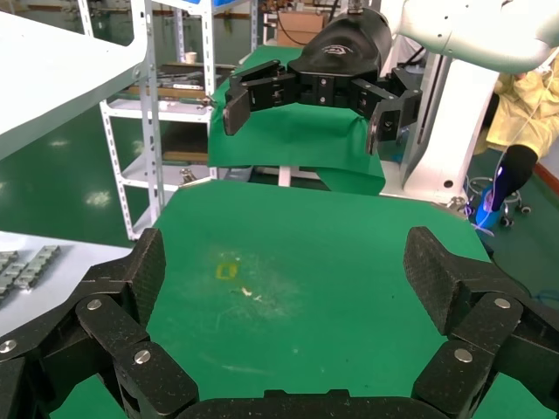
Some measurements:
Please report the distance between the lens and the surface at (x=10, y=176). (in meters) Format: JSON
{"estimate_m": 2.392}
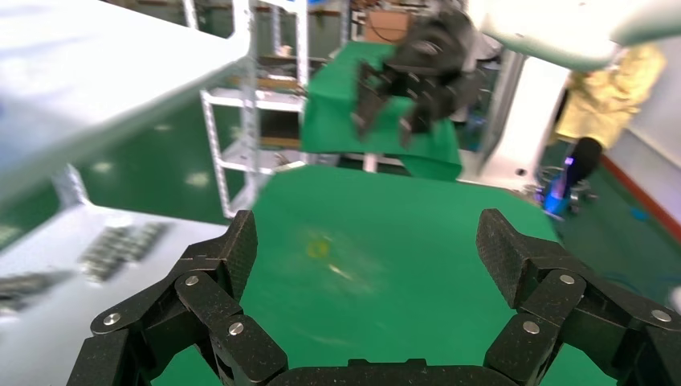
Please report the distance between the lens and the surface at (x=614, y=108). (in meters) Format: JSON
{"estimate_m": 2.003}
